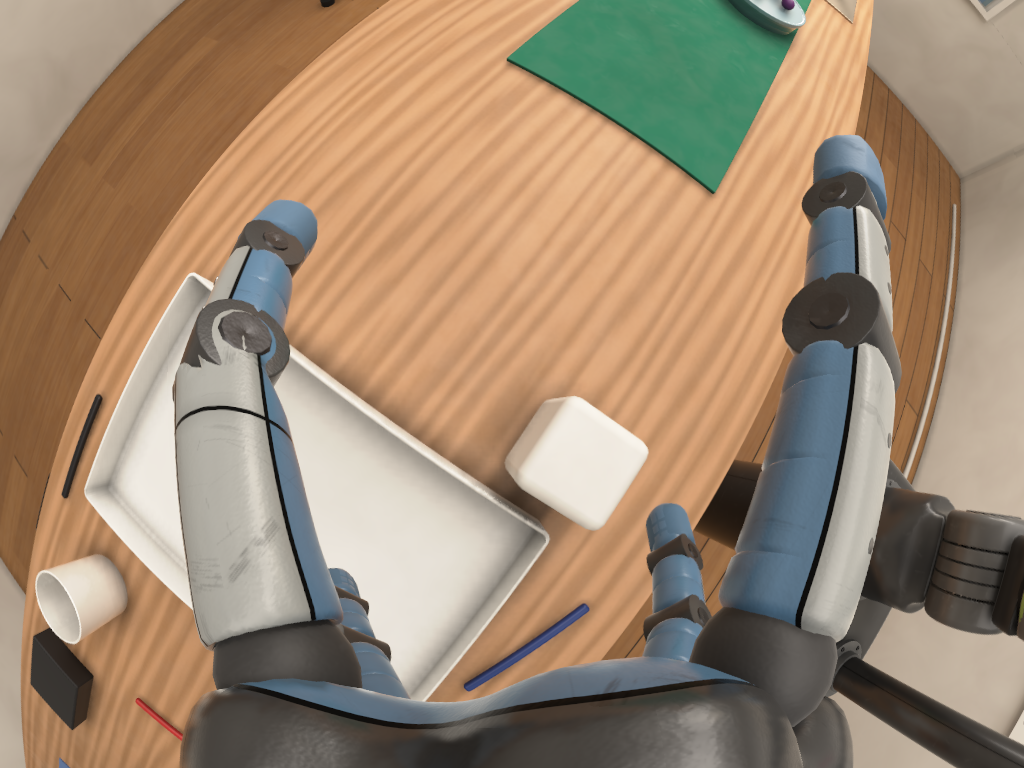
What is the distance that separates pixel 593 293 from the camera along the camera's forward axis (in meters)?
0.483

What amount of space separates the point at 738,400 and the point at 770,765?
54.5cm

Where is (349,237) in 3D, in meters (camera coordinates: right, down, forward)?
(-0.185, -0.167, 0.457)

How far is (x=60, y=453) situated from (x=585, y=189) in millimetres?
824

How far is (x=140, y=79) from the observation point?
111.5cm

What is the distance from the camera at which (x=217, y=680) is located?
34 mm

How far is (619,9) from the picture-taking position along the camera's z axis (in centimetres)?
51.7

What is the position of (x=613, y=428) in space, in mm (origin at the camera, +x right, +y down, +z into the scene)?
(84, 37, 354)

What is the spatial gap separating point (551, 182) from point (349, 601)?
48.5 cm

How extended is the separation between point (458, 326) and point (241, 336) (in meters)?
0.408

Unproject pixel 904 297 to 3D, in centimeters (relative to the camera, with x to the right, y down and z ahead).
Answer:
(182.8, -40.3, 143.7)

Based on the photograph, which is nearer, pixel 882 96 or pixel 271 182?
pixel 271 182

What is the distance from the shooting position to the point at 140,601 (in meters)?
0.393

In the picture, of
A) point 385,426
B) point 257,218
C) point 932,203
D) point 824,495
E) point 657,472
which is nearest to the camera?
point 824,495

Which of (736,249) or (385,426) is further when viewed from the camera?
(736,249)

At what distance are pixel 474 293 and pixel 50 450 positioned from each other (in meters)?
1.854

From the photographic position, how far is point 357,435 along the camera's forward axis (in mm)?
440

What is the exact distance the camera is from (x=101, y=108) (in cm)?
108.5

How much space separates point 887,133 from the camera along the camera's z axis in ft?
5.024

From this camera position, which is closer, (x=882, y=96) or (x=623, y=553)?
(x=623, y=553)

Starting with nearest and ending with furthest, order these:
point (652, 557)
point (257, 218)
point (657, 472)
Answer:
point (257, 218) < point (652, 557) < point (657, 472)

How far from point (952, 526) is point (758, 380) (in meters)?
0.307

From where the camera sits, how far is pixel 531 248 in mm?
479
